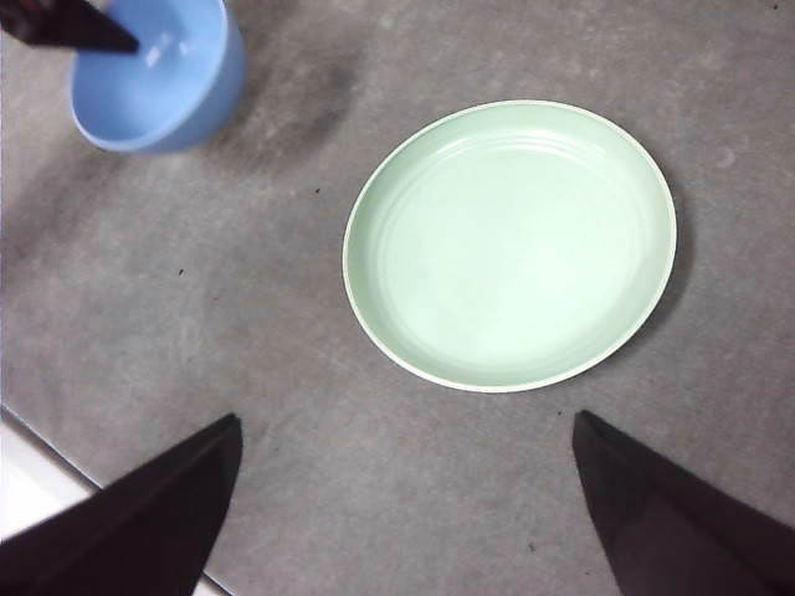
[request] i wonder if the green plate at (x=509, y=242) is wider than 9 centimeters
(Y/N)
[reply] Y
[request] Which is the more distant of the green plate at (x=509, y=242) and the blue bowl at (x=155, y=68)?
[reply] The blue bowl
